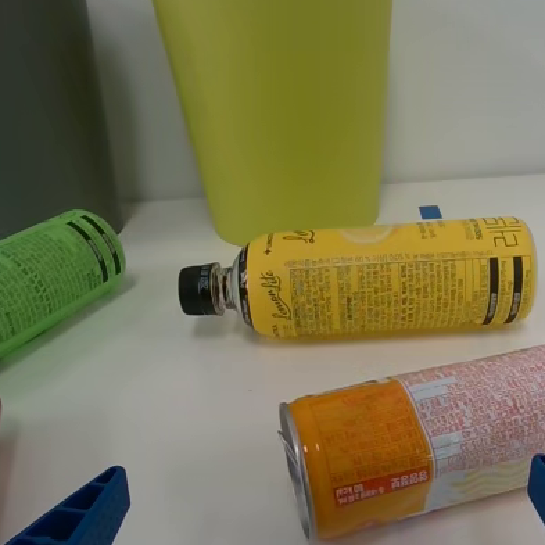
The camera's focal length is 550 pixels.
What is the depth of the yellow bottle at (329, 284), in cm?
31.6
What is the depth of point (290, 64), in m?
0.385
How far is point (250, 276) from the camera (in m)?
0.307
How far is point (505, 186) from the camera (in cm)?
57.4
